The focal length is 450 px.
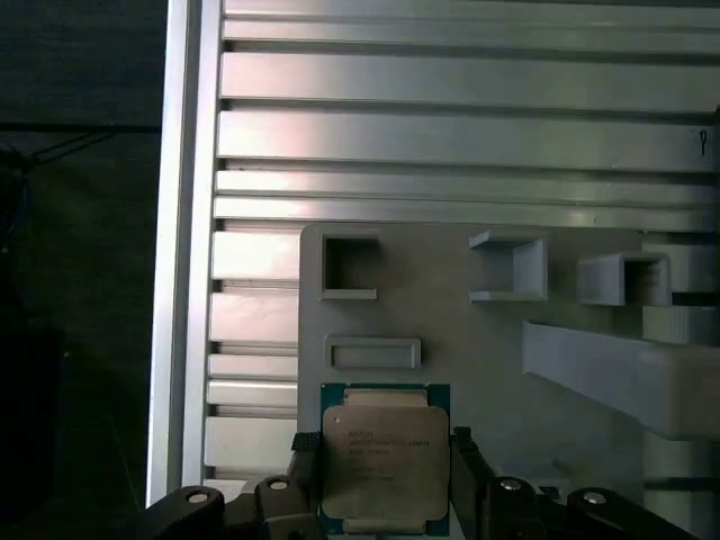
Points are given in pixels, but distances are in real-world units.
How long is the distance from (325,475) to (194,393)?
0.549 ft

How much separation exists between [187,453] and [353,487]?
0.591ft

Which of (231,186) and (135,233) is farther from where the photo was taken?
(135,233)

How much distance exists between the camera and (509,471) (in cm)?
26.9

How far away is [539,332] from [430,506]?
141mm

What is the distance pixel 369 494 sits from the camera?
0.149 metres

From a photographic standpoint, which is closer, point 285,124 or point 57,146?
point 285,124

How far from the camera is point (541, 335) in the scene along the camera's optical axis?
0.834 feet

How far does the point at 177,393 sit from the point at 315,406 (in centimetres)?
9.1

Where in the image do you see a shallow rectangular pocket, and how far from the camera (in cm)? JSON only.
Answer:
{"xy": [372, 353], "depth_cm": 27.0}

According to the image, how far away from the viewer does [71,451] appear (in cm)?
113.3

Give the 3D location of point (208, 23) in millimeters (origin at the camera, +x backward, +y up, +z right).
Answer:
(-295, 168, -99)

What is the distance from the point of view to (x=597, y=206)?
0.292m

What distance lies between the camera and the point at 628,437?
28.1 centimetres

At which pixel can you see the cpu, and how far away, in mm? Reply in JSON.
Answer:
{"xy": [387, 461], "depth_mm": 149}

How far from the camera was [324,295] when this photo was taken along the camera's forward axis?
243mm

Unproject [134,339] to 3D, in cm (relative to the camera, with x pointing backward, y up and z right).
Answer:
(-114.5, -16.6, -57.6)

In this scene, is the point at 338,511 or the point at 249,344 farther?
the point at 249,344

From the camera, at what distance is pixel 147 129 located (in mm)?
1150
